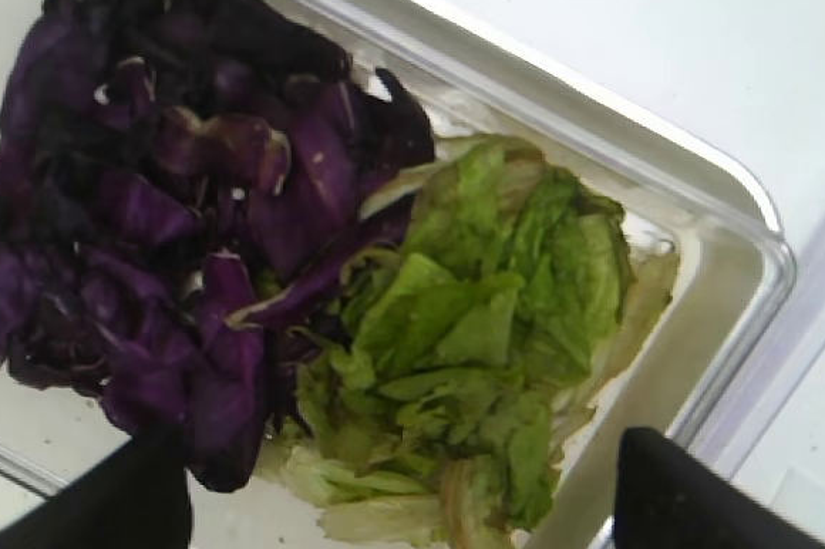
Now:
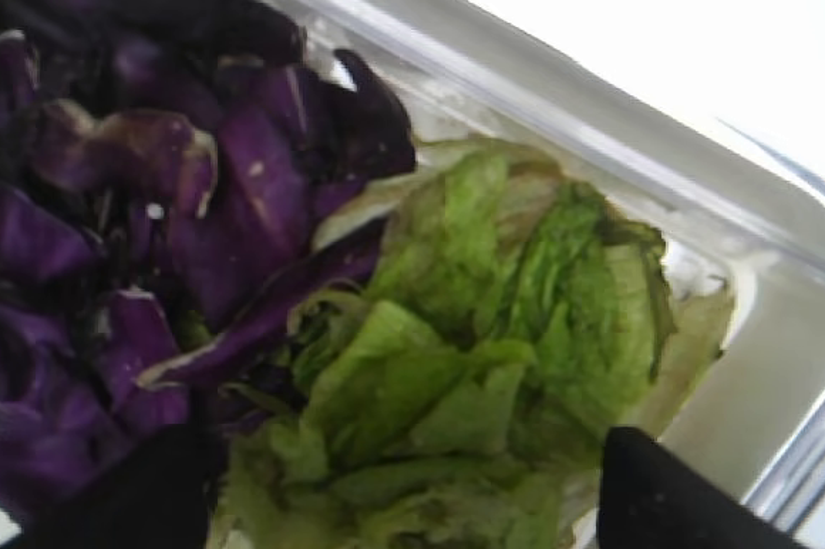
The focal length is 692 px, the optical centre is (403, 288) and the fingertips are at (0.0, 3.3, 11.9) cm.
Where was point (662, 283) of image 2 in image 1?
[623, 243]
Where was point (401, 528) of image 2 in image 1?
[429, 428]
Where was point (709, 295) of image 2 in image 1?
[660, 254]
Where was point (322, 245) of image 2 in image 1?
[366, 216]
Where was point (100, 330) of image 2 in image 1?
[195, 287]
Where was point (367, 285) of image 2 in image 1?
[401, 244]
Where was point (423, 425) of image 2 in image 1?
[445, 340]
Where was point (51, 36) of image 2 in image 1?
[167, 60]
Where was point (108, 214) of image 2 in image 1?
[204, 195]
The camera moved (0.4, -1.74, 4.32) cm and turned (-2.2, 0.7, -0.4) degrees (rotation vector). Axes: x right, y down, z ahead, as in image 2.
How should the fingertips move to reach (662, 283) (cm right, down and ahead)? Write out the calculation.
Same point in image 1: (623, 243)
Lens distortion: small
Without the rotation = (623, 243) rotated by (2.2, -0.7, 0.4) degrees = (615, 218)
Shift in y = 218 − 283 = -65 px
Pixels from centre = 218 − 288 = -70 px
Depth = (focal length × move down − pixels from centre × move ahead) ÷ shift = (692 × (-1.74) − (-70) × 4.32) ÷ (-65) = (-1204.08 − (-302.4)) ÷ (-65) = -901.68 ÷ (-65) = 13.9 cm
Right of the camera = (x − centre x) × depth ÷ focal length = (662 − 403) × 13.9 ÷ 692 = 5.2 cm
Down from the camera = (y − centre y) × depth ÷ focal length = (283 − 288) × 13.9 ÷ 692 = -0.1 cm
Offset = (right, down, depth) − fingertips = (5.2, -0.1, 13.9) − (0.0, 3.3, 11.9) = (5.2, -3.4, 2.0) cm
Between the fingers? no
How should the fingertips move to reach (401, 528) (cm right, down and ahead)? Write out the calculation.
Same point in image 1: (429, 428)
Lens distortion: small
Without the rotation = (429, 428) rotated by (2.2, -0.7, 0.4) degrees = (420, 401)
Shift in y = 401 − 528 = -127 px
Pixels from centre = 401 − 288 = 113 px
Depth = (focal length × move down − pixels from centre × move ahead) ÷ shift = (692 × (-1.74) − 113 × 4.32) ÷ (-127) = (-1204.08 − 488.16) ÷ (-127) = -1692.24 ÷ (-127) = 13.3 cm
Right of the camera = (x − centre x) × depth ÷ focal length = (401 − 403) × 13.3 ÷ 692 = 0.0 cm
Down from the camera = (y − centre y) × depth ÷ focal length = (528 − 288) × 13.3 ÷ 692 = 4.6 cm
Offset = (right, down, depth) − fingertips = (0.0, 4.6, 13.3) − (0.0, 3.3, 11.9) = (0.0, 1.3, 1.4) cm
Between the fingers? maybe
